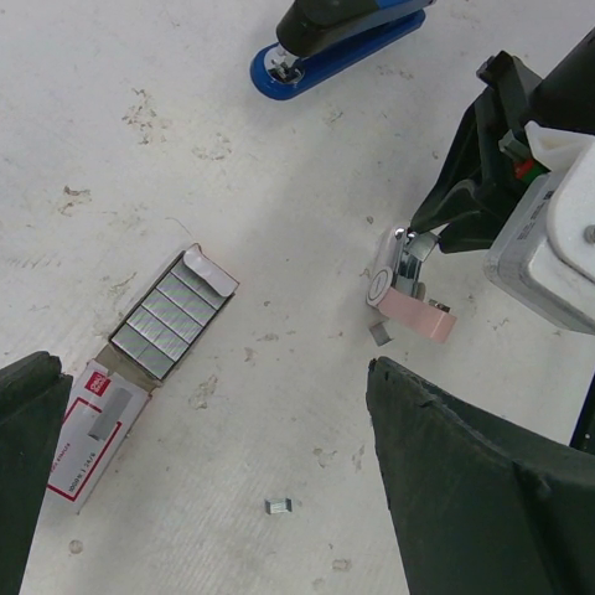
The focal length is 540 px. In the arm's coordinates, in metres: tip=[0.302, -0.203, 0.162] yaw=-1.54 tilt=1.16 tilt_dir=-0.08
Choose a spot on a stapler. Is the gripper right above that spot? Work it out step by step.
Stapler: pixel (331, 31)
Going straight down, the gripper lands at: (152, 404)
Offset right in the picture ≈ 0.087 m
Offset up in the picture ≈ 0.210 m
Picture right, in the arm's axes = (cos(yaw), sin(yaw)) = (cos(-1.54), sin(-1.54)) = (0.031, -1.000)
Picture up, in the arm's axes = (-sin(yaw), cos(yaw)) = (1.000, 0.031)
Move = offset right · picture right + offset up · picture up = 0.087 · (0.031, -1.000) + 0.210 · (1.000, 0.031) = (0.213, -0.080) m
Target = tip + move = (0.302, -0.203) + (0.213, -0.080) = (0.515, -0.283) m
Length of the move = √(0.213² + (-0.080)²) = 0.228 m
Lined up (within 0.02 m)? 0.228 ≥ 0.02, so no
